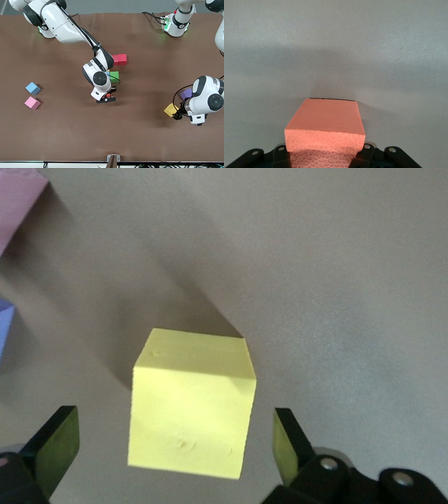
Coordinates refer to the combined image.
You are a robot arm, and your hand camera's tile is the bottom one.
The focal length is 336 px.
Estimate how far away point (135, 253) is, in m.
0.21
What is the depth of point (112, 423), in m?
0.25
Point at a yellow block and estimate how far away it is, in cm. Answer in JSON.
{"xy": [191, 403], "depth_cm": 17.3}
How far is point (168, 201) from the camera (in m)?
0.21
